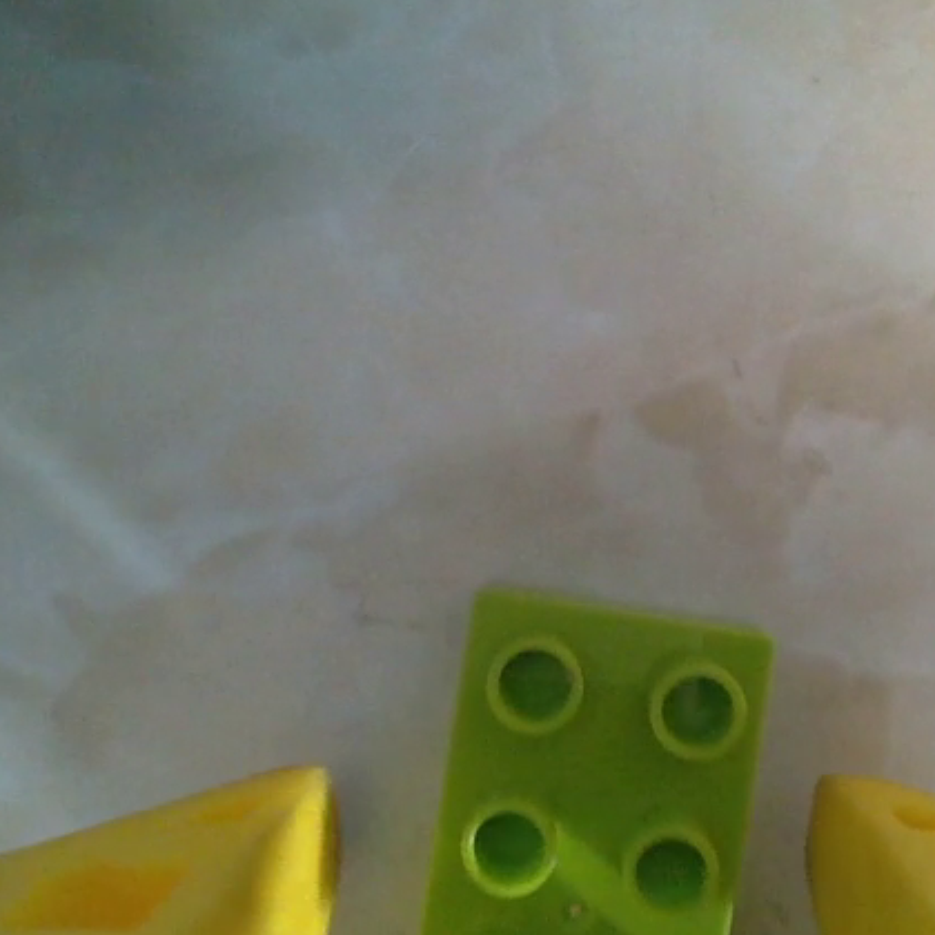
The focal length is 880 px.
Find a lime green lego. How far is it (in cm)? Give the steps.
Pixel: (593, 822)
Endpoints: (444, 803), (742, 852)
Apparent size = √((742 − 444)² + (852 − 803)²) = 302 px
True size ≈ 3.0 cm
Distance = focal length × true size ÷ apparent size = 880 × 3.0 ÷ 302 = 8.7 cm
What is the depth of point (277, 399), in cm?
9.9
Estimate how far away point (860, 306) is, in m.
0.099
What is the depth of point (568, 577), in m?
0.099
